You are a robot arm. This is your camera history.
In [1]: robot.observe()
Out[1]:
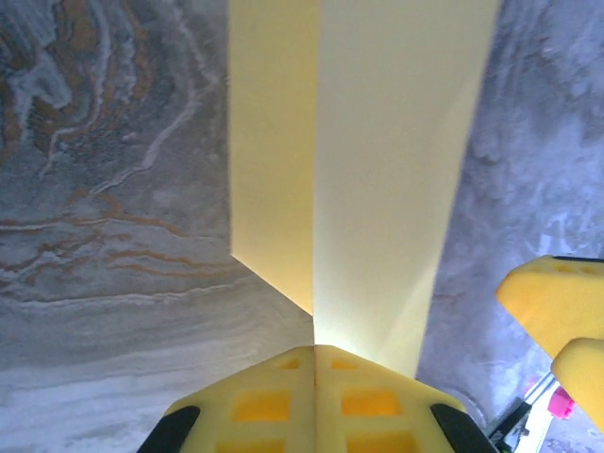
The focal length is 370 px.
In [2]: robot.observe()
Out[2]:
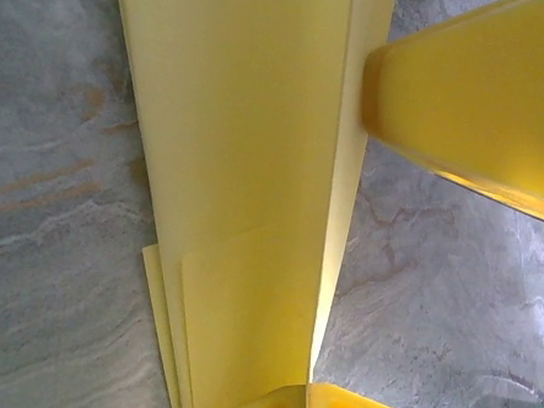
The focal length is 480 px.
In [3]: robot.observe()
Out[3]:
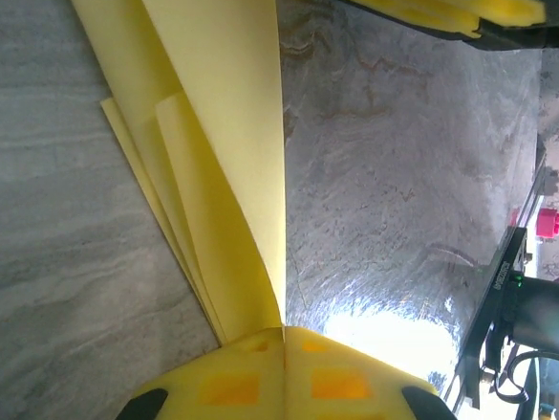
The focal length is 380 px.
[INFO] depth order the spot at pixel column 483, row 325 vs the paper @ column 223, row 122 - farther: the spot at pixel column 483, row 325
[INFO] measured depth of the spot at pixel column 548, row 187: 0.567 m
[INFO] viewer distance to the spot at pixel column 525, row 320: 0.321 m
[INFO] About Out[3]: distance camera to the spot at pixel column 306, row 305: 0.111 m
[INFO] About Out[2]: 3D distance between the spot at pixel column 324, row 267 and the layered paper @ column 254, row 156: 0.029 m
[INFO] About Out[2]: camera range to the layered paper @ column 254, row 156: 0.092 m
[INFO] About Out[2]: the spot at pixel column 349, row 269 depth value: 0.123 m
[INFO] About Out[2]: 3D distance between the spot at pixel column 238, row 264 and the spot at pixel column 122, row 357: 0.026 m
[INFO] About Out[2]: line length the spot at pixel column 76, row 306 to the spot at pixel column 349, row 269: 0.073 m
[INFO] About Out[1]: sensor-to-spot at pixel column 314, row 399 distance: 0.065 m
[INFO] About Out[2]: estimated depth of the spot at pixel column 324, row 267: 0.103 m
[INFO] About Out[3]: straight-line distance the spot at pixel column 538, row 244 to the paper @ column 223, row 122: 0.639 m
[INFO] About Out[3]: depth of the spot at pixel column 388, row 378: 0.066 m
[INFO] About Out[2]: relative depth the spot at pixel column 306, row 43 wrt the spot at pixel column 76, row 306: 0.030 m
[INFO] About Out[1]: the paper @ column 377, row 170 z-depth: 0.123 m
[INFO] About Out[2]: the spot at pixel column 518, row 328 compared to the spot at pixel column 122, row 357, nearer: the spot at pixel column 122, row 357
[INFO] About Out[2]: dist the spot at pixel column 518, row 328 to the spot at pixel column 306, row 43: 0.216 m
